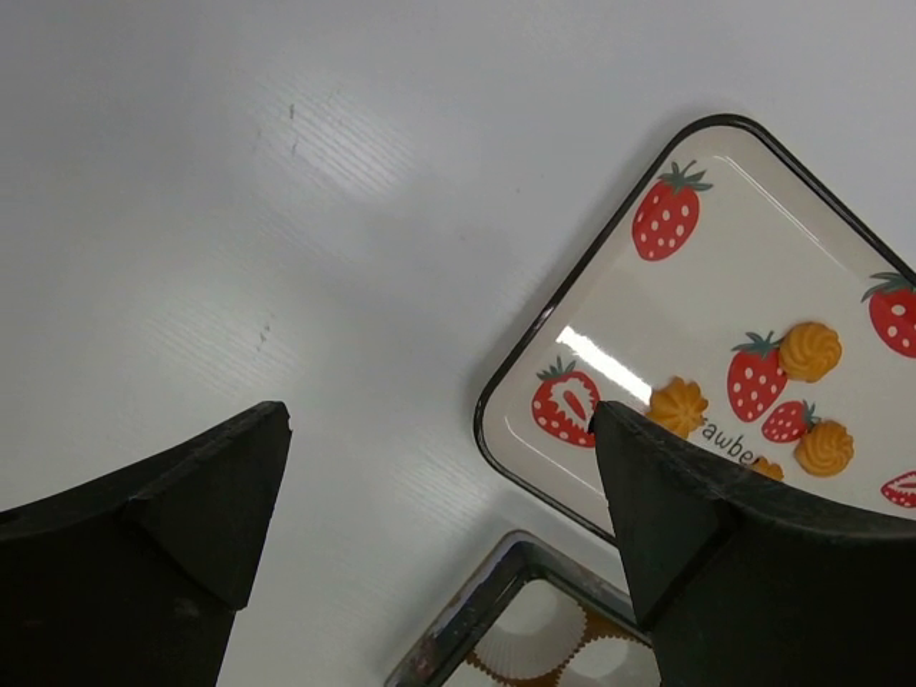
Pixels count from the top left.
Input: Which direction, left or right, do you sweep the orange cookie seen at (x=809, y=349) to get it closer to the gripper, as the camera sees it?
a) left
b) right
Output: a
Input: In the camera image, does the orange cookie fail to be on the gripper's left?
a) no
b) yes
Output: b
